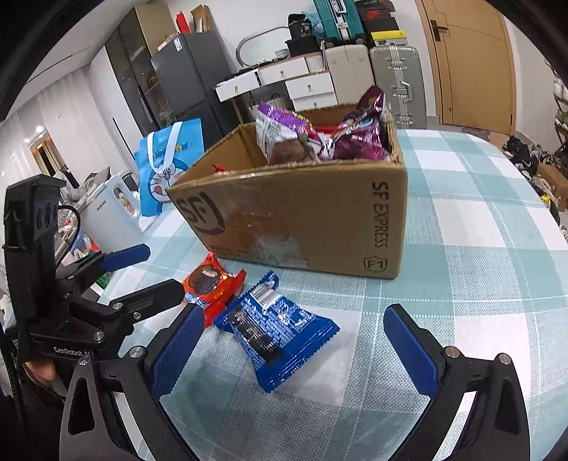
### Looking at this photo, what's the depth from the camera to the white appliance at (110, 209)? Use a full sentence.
The camera is separated from the white appliance at (110, 209) by 451 mm.

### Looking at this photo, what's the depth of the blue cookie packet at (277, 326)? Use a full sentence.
The camera is separated from the blue cookie packet at (277, 326) by 139 mm.

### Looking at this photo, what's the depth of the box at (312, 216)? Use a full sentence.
The camera is separated from the box at (312, 216) by 141 mm.

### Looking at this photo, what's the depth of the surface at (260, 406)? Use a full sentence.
The camera is separated from the surface at (260, 406) by 124 mm.

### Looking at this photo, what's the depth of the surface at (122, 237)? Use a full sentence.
The camera is separated from the surface at (122, 237) by 506 mm.

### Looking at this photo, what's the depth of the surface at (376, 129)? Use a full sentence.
The camera is separated from the surface at (376, 129) by 138 mm.

